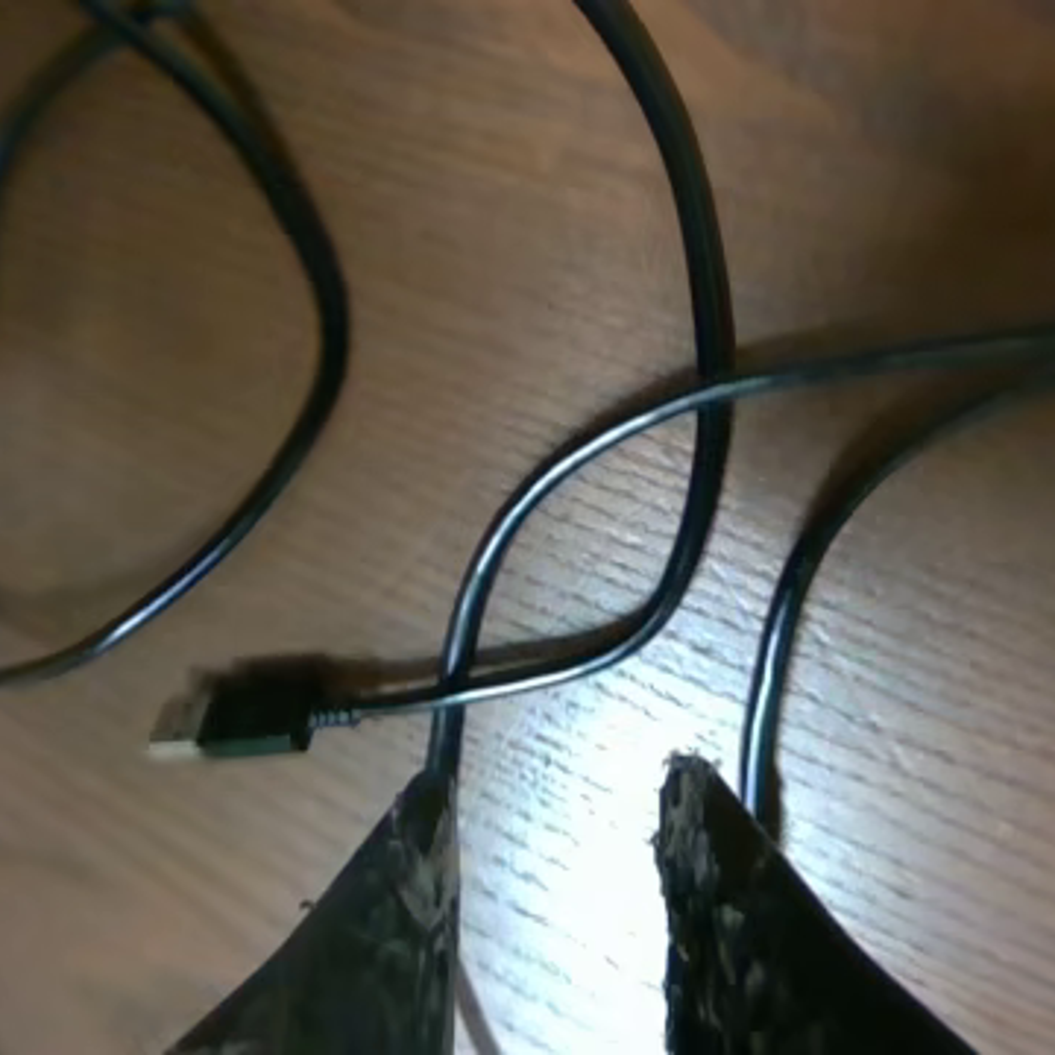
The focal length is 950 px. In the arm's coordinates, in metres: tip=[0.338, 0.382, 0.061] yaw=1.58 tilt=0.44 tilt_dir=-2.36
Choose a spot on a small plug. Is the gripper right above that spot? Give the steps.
Small plug: pixel (259, 704)
Spot straight below the gripper: (672, 686)
Error right in the picture ≈ -0.078 m
Error up in the picture ≈ -0.009 m
Picture right, in the arm's axes = (cos(yaw), sin(yaw)) = (cos(1.58), sin(1.58)) = (-0.009, 1.000)
Picture up, in the arm's axes = (-sin(yaw), cos(yaw)) = (-1.000, -0.009)
Move = error right × picture right + error up × picture up = -0.078 × (-0.009, 1.000) + (-0.009) × (-1.000, -0.009) = (0.010, -0.078) m
New position = tip + move = (0.338, 0.382) + (0.010, -0.078) = (0.348, 0.304) m
Distance to move = √(0.010² + (-0.078)²) = 0.079 m
Lined up (within 0.02 m)? 0.079 ≥ 0.02, so no
